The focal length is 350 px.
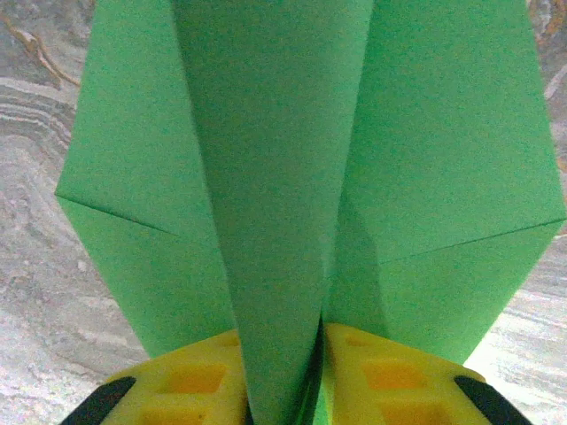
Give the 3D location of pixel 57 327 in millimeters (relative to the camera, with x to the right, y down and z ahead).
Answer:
(-63, 31, 94)

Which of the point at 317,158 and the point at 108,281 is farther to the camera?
the point at 108,281

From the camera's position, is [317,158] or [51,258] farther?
[51,258]

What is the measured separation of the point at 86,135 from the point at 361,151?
6.4cm

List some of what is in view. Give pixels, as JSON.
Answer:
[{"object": "paper plane", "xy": [292, 177]}]

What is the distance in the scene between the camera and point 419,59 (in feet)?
0.246

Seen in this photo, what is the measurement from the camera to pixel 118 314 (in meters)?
0.093

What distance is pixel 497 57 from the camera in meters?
0.075

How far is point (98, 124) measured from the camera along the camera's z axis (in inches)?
3.16

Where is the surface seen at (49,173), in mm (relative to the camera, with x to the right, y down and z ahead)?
(-60, -10, 86)

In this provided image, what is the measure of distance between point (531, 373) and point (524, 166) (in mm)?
58

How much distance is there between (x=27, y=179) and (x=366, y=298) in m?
0.090

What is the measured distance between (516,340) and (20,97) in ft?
0.462

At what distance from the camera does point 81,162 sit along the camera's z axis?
0.270ft

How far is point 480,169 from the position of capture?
0.261ft

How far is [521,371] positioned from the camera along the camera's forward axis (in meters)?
0.094

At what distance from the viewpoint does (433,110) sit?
77 mm
